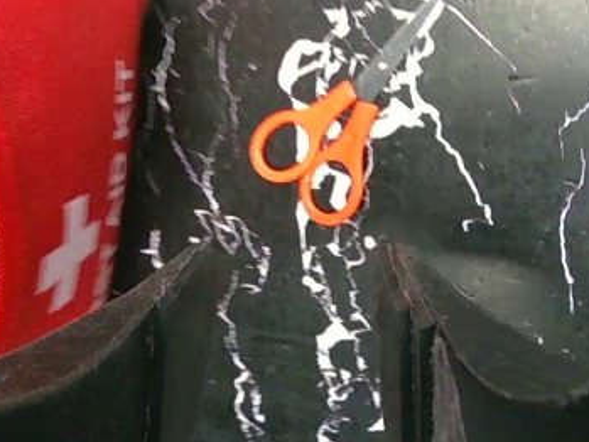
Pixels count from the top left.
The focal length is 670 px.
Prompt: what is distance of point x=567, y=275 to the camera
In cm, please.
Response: The camera is 21cm from point x=567, y=275.

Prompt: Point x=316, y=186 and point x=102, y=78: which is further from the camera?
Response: It would be point x=316, y=186.

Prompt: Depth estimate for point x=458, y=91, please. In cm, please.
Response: 21cm, roughly.

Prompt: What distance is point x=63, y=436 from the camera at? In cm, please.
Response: It's roughly 7cm from the lens.

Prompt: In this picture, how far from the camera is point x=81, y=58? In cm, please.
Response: About 19cm.

